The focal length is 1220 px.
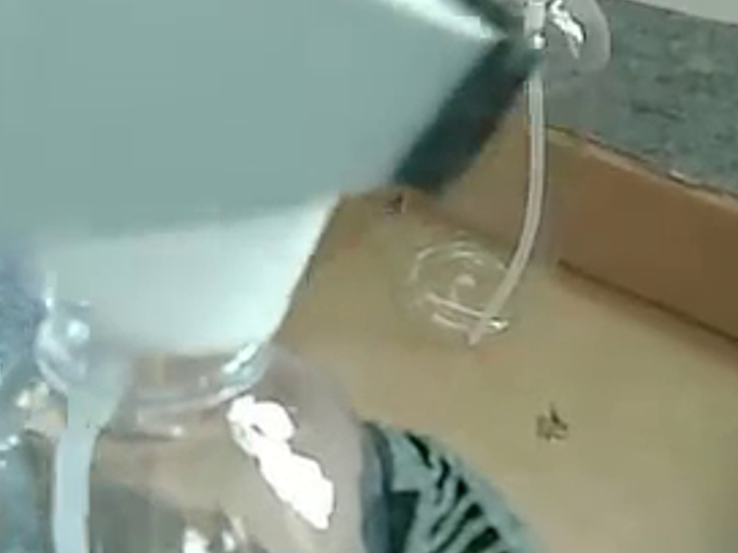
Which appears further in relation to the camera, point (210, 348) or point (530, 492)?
point (530, 492)

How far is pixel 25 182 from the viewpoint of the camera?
6.2cm

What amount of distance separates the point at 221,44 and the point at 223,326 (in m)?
0.04

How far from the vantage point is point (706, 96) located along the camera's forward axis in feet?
1.41

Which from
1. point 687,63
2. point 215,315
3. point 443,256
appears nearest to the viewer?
point 215,315

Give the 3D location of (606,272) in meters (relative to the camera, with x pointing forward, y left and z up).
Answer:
(0.345, -0.064, 0.001)

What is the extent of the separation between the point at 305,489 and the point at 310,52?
0.154 feet

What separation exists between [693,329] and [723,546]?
69 mm

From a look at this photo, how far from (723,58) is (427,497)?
14.57 inches

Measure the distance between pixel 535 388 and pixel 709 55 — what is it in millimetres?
187

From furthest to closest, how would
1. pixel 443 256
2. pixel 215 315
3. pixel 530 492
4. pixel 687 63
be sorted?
pixel 687 63
pixel 443 256
pixel 530 492
pixel 215 315

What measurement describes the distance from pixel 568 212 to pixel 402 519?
0.24 meters

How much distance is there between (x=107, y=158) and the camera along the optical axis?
0.07 meters

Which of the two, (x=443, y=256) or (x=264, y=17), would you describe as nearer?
(x=264, y=17)

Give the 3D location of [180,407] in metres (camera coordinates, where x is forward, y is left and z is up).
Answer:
(0.104, 0.016, -0.011)

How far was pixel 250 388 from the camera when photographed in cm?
10.7

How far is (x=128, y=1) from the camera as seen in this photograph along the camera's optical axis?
60 millimetres

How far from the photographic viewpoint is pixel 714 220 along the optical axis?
1.056 feet

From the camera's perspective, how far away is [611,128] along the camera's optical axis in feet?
1.34

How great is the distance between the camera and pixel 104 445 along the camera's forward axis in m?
0.10

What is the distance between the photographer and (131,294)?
95 millimetres

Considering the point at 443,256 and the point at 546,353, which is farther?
the point at 443,256

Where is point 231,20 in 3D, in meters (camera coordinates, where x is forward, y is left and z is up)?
(0.067, 0.008, 0.014)
